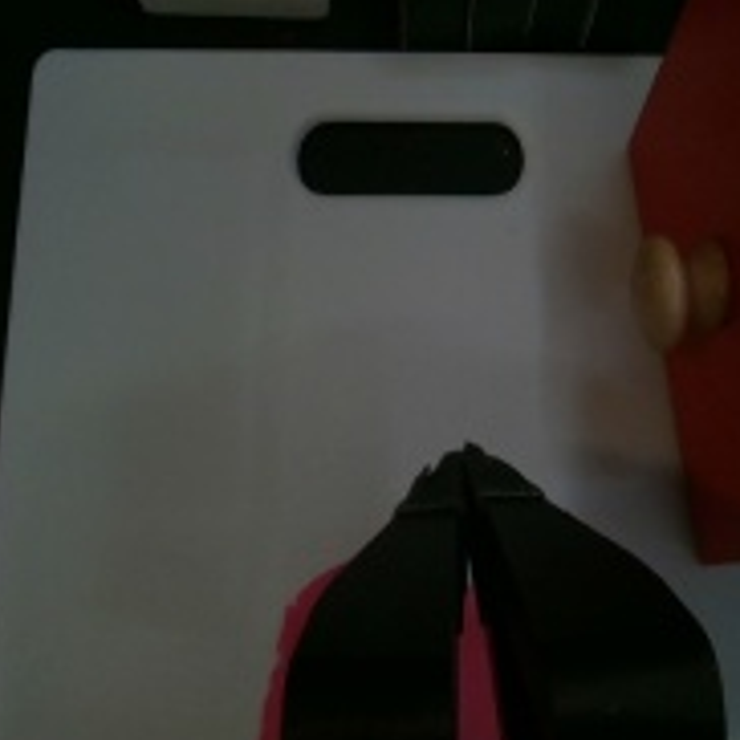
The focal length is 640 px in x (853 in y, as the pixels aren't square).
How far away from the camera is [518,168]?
0.222 meters

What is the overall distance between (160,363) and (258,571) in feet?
0.201

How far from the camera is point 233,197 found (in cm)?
22.6

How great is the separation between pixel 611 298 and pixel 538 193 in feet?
0.123

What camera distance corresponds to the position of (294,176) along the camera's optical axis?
226mm

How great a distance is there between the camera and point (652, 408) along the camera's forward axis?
20.1 cm

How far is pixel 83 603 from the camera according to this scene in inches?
7.98

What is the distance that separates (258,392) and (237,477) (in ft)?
0.071

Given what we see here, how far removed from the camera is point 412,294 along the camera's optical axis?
21.5cm

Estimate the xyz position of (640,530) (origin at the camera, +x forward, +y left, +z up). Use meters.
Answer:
(0.194, -0.086, -0.038)

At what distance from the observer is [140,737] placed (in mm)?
193

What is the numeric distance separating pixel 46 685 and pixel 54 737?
0.040 ft

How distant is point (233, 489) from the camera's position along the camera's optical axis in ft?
0.676

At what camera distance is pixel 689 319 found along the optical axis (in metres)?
0.160

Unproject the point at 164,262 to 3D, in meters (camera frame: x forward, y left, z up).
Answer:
(0.223, 0.069, 0.027)

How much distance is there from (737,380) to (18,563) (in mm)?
216

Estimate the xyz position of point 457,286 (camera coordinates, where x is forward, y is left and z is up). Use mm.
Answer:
(214, -30, 21)

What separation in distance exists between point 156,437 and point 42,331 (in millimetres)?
48
